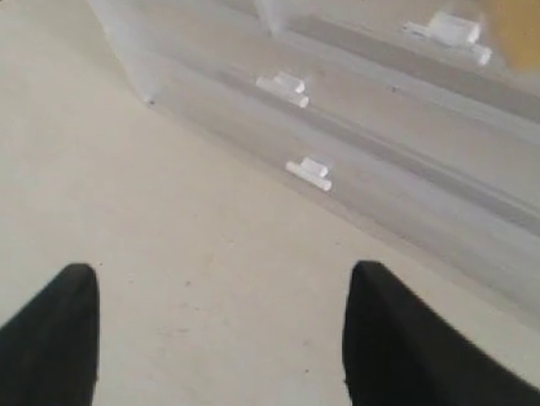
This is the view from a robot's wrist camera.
- Checking: how far is the spot at pixel [86, 182] from my camera right now? Report lengths in meters. Return JSON.
- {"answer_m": 0.460}
- So how far away from us is the spot at pixel [250, 117] in this picture? Report lengths in meters. Return JSON.
- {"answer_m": 0.382}
- Which is the closer of the two, the spot at pixel [12, 84] or the spot at pixel [183, 260]? Return JSON.
- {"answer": "spot at pixel [183, 260]"}
- How far into the scene is the spot at pixel [427, 341], counting from the camera? Report lengths in meters. Return JSON.
- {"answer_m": 0.092}
